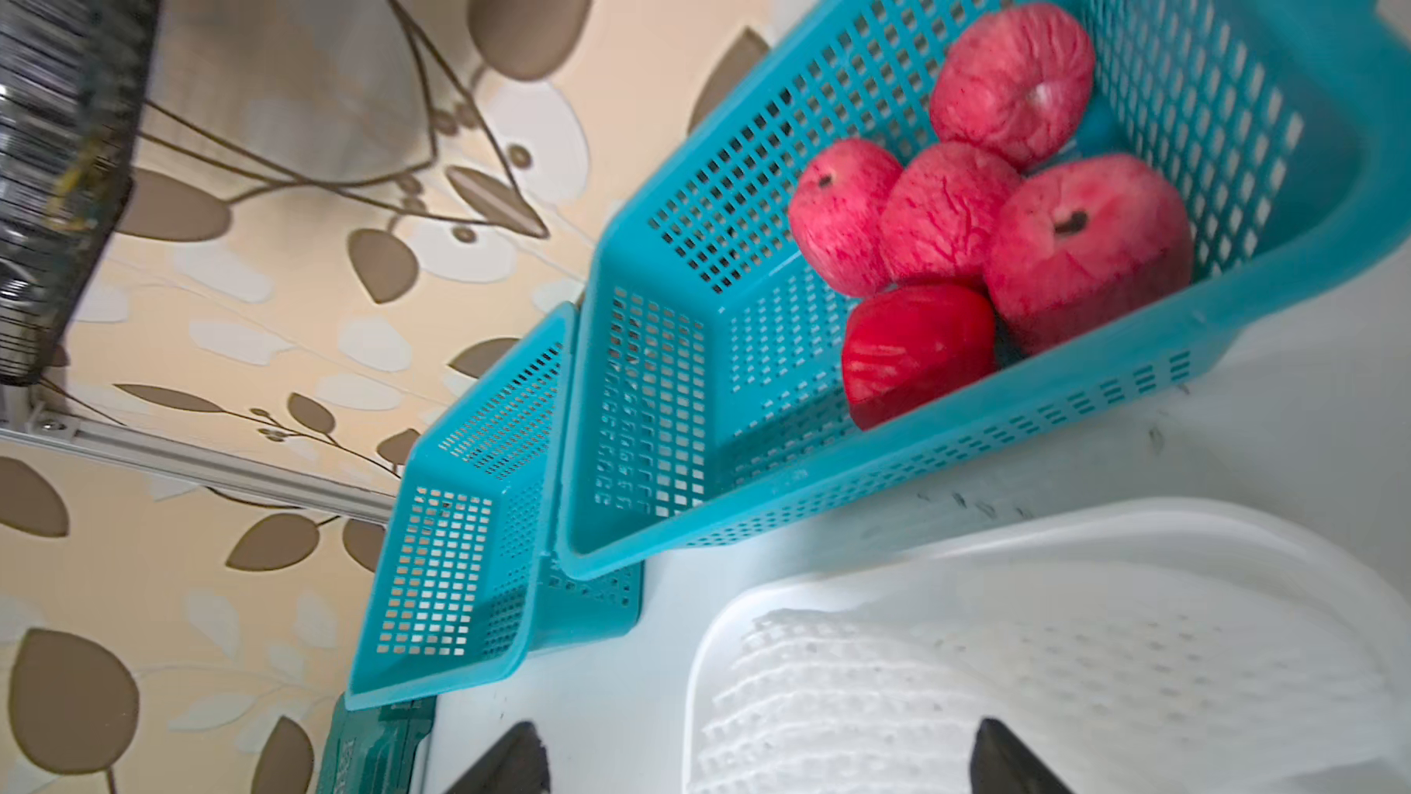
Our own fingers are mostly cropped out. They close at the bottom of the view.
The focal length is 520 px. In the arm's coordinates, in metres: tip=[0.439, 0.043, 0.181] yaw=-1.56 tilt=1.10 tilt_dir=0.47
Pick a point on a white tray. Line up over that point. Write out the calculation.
White tray: pixel (1224, 541)
Spot straight below the gripper: (1028, 747)
Gap right in the image ≈ 0.079 m
Gap up in the image ≈ 0.050 m
Image right, in the arm's axes = (cos(yaw), sin(yaw)) = (cos(-1.56), sin(-1.56)) = (0.011, -1.000)
Image up, in the arm's axes = (-sin(yaw), cos(yaw)) = (1.000, 0.011)
Move = gap right × image right + gap up × image up = 0.079 × (0.011, -1.000) + 0.050 × (1.000, 0.011) = (0.051, -0.078) m
Target = tip + move = (0.439, 0.043) + (0.051, -0.078) = (0.490, -0.035) m
Distance to move = √(0.051² + (-0.078)²) = 0.093 m
Lined up already (within 0.02 m)? 0.093 ≥ 0.02, so no
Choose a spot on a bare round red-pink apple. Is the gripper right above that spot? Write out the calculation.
Bare round red-pink apple: pixel (1011, 91)
Spot straight below the gripper: (1028, 747)
Gap right in the image ≈ 0.066 m (measured in the arm's xy plane; from this camera angle, the point appears left of the landing spot)
Gap up in the image ≈ 0.255 m
Image right, in the arm's axes = (cos(yaw), sin(yaw)) = (cos(-1.56), sin(-1.56)) = (0.011, -1.000)
Image up, in the arm's axes = (-sin(yaw), cos(yaw)) = (1.000, 0.011)
Move = gap right × image right + gap up × image up = 0.066 × (0.011, -1.000) + 0.255 × (1.000, 0.011) = (0.256, -0.063) m
Target = tip + move = (0.439, 0.043) + (0.256, -0.063) = (0.695, -0.020) m
Distance to move = √(0.256² + (-0.063)²) = 0.264 m
Lined up (within 0.02 m)? 0.264 ≥ 0.02, so no
